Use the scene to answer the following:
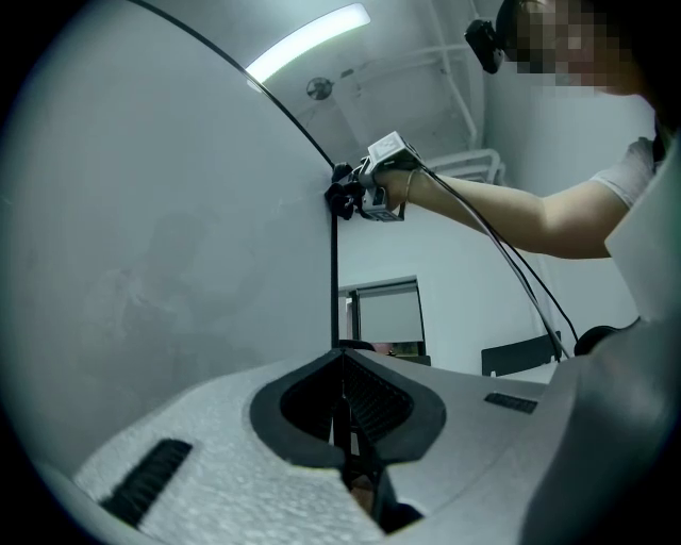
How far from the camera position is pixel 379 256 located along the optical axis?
186.4 cm

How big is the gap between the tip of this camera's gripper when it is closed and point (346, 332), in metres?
1.936

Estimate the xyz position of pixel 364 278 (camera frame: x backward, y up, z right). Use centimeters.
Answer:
(-188.1, -4.9, 27.2)

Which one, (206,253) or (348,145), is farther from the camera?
(348,145)

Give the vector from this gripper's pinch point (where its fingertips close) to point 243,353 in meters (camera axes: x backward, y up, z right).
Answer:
(-0.030, -0.029, -0.109)

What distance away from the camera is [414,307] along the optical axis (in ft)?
5.311

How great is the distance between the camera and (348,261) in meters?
2.047

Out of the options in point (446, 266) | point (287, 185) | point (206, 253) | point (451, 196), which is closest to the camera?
point (206, 253)

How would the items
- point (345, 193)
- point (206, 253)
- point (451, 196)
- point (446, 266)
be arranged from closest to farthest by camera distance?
point (206, 253) < point (451, 196) < point (345, 193) < point (446, 266)

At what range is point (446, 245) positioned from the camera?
1.521 m

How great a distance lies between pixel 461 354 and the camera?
3.821 ft

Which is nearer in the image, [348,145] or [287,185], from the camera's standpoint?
[287,185]

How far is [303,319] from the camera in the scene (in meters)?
0.228

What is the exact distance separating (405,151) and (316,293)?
11.50 inches

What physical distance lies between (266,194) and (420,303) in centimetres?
163.7

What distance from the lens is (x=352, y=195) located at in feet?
1.099

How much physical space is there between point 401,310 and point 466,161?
72.48 inches

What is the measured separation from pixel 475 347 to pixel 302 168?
5.760 ft

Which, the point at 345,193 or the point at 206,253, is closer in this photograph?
the point at 206,253

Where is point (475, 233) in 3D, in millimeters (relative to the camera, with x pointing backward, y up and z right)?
(-1400, 435, 1428)

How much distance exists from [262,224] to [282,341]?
0.153 meters

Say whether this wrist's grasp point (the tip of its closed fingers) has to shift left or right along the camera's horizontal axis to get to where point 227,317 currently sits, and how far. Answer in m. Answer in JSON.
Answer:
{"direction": "left", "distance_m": 0.120}

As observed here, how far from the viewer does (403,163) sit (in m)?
0.253

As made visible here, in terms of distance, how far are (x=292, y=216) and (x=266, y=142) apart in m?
0.143

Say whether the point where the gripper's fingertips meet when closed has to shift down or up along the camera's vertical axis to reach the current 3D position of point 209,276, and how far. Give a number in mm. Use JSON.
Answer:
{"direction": "up", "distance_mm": 52}

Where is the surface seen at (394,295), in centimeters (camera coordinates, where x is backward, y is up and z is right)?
(-176.9, -24.1, 60.1)

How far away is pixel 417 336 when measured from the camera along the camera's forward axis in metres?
1.516
